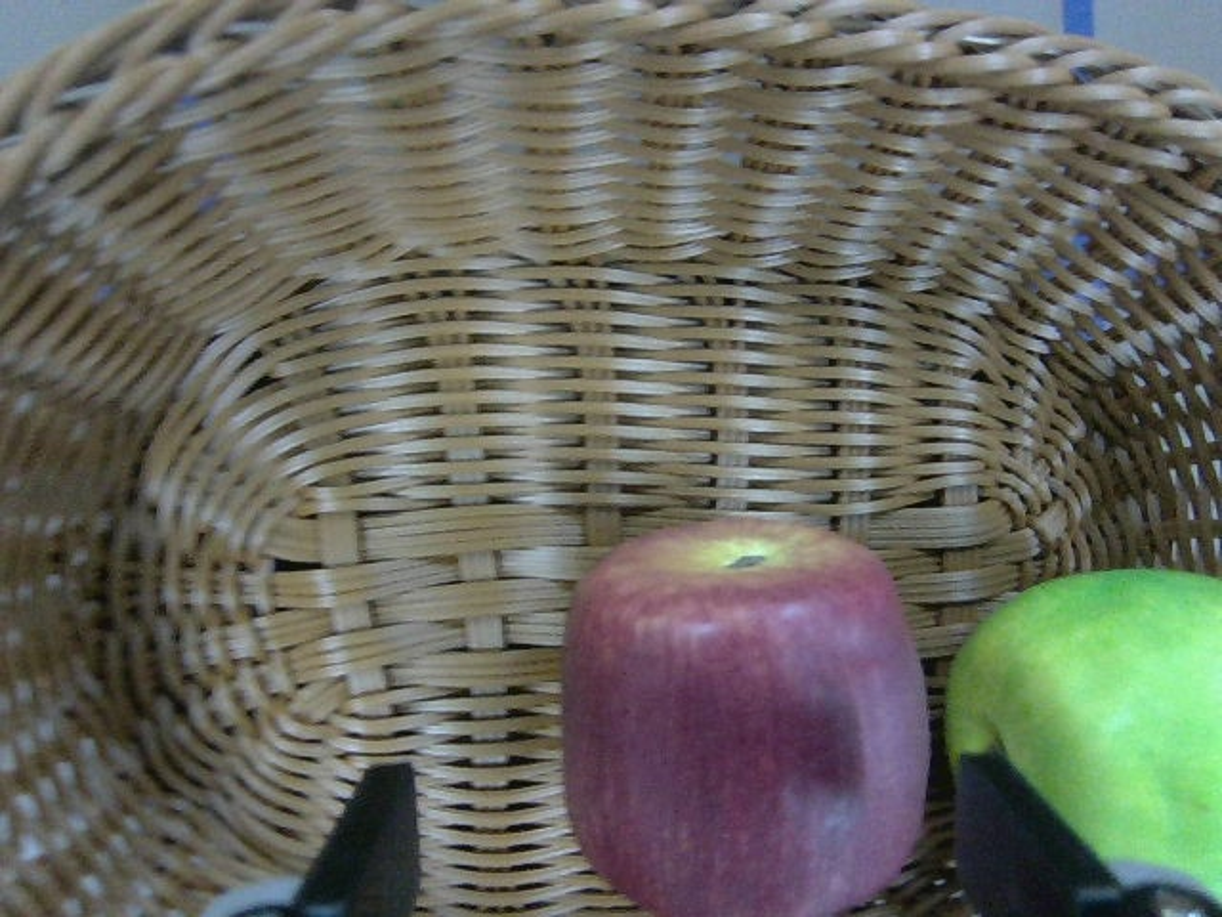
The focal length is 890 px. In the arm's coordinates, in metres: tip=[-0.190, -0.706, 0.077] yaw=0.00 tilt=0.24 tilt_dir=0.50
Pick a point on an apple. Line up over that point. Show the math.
Apple: pixel (749, 715)
Spot straight below the gripper: (673, 770)
Error right in the picture ≈ 0.013 m
Error up in the picture ≈ 0.010 m
Picture right, in the arm's axes = (cos(yaw), sin(yaw)) = (cos(0.00), sin(0.00)) = (1.000, 0.000)
Picture up, in the arm's axes = (-sin(yaw), cos(yaw)) = (0.000, 1.000)
Move = error right × picture right + error up × picture up = 0.013 × (1.000, 0.000) + 0.010 × (0.000, 1.000) = (0.013, 0.010) m
Target = tip + move = (-0.190, -0.706) + (0.013, 0.010) = (-0.177, -0.696) m
Length of the move = √(0.013² + 0.010²) = 0.016 m
Lined up to begin with (within 0.02 m)? 0.016 < 0.02, so yes
